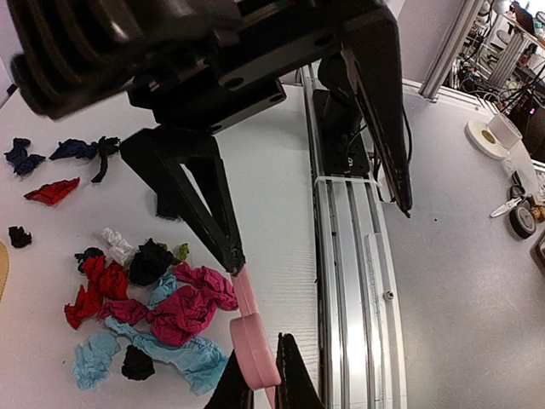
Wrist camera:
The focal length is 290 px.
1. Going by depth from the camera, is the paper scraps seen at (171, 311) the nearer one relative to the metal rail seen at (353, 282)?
yes
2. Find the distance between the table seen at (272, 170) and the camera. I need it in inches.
16.4in.
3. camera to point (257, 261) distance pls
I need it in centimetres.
The depth is 33.7cm.
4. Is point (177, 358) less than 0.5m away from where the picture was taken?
yes
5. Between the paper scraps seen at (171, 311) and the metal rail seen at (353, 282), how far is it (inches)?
Roughly 8.1in.
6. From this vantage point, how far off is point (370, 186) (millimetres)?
I'd say 402mm.
